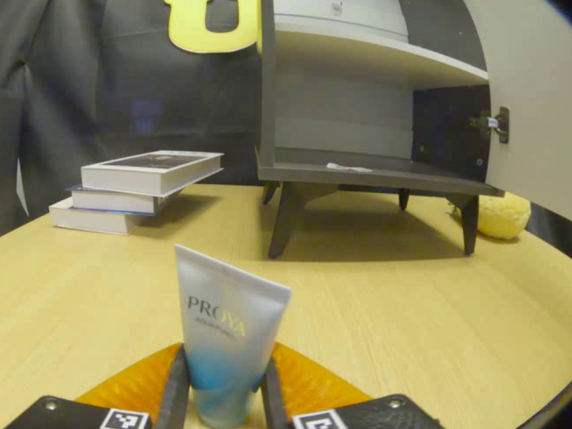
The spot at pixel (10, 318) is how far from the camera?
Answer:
171 mm
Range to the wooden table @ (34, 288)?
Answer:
235 mm
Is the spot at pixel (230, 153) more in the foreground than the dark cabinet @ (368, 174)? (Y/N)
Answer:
N
